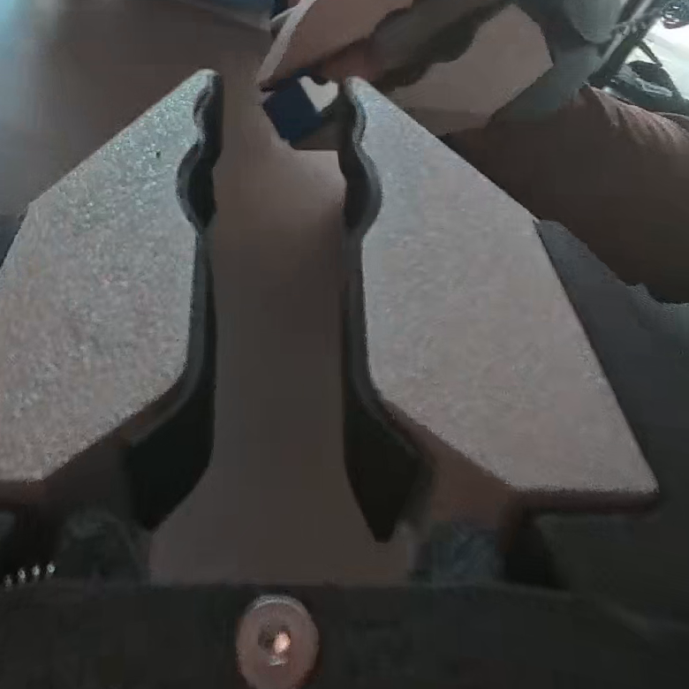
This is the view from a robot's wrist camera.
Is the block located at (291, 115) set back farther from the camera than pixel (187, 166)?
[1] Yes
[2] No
1
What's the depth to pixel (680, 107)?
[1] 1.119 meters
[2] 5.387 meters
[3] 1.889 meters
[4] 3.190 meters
4
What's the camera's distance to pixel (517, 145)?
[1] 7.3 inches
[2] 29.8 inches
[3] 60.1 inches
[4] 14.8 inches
4
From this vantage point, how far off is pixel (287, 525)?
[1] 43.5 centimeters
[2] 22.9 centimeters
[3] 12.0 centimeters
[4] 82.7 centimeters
2
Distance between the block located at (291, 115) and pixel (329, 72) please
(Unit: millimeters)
15 millimeters
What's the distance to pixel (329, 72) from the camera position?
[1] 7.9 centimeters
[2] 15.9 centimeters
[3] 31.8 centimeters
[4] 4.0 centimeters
2
